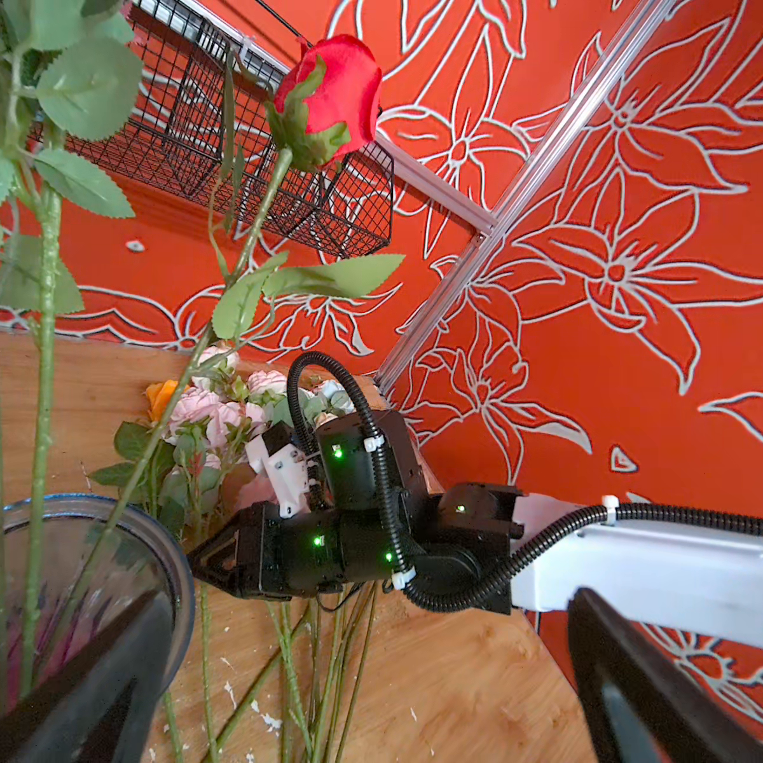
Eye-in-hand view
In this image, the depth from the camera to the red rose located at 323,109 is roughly 208 mm.
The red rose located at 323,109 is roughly 62 mm across.
